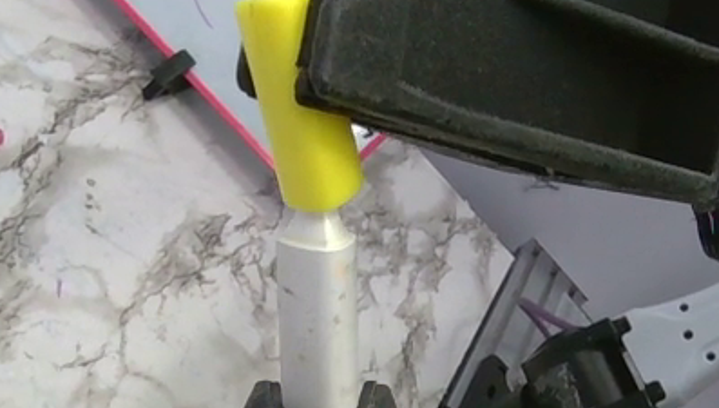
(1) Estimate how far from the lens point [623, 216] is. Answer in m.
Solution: 0.790 m
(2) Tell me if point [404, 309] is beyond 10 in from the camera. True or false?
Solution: True
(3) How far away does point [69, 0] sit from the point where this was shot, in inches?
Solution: 22.6 in
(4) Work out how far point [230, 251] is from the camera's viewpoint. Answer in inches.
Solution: 20.9 in
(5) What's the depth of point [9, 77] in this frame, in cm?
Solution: 49.1 cm
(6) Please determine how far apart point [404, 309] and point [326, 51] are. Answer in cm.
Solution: 53.4 cm
